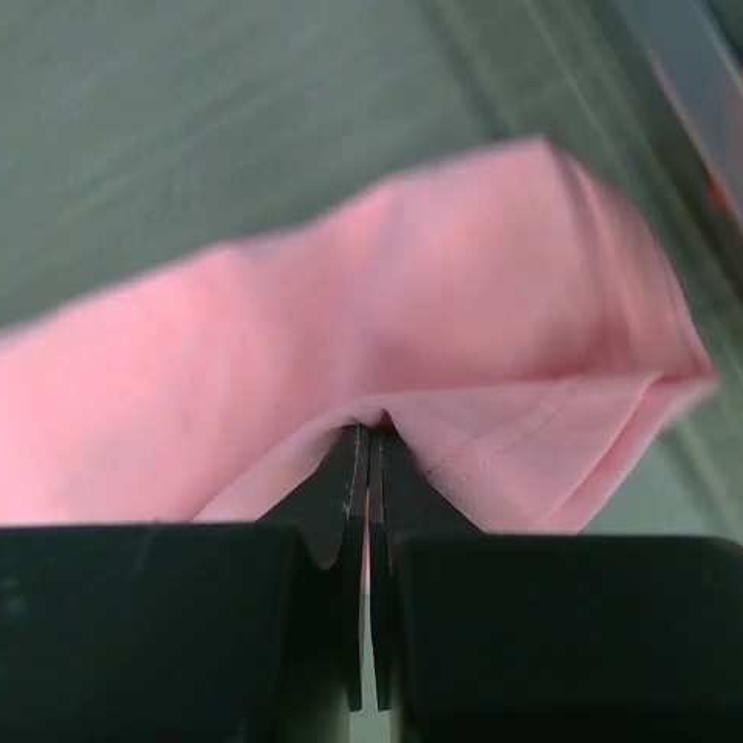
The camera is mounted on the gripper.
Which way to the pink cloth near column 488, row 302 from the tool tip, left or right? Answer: right
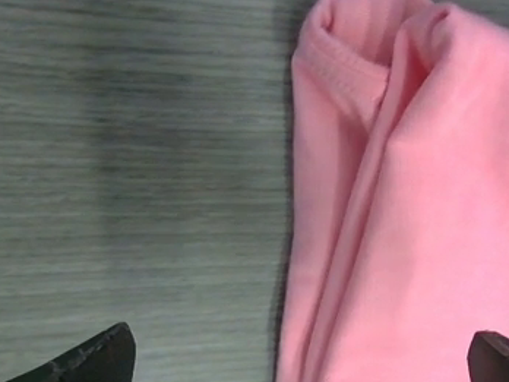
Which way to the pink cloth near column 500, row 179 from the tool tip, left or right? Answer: right
